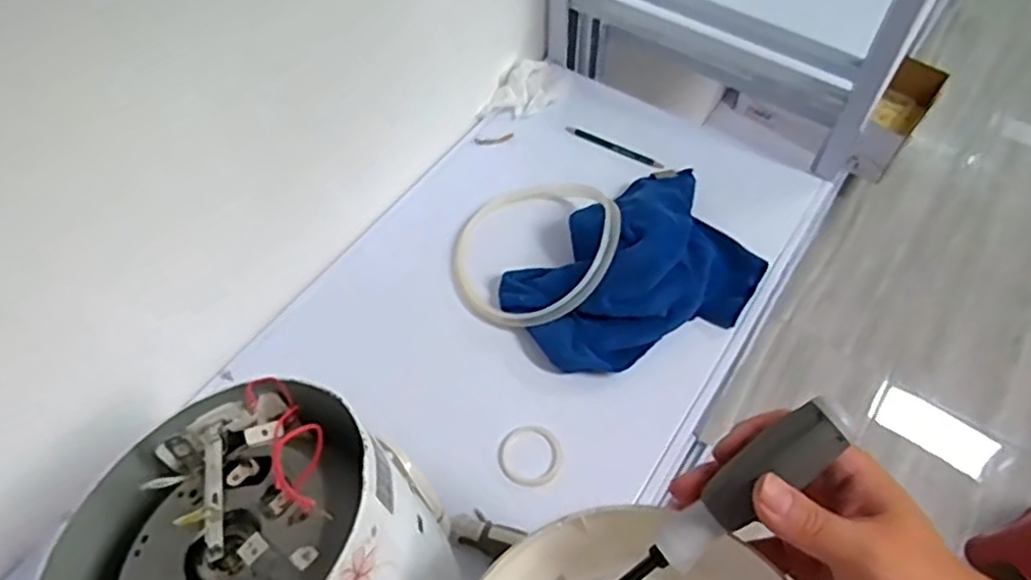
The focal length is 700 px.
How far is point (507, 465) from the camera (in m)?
0.63
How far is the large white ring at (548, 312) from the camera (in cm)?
74.3
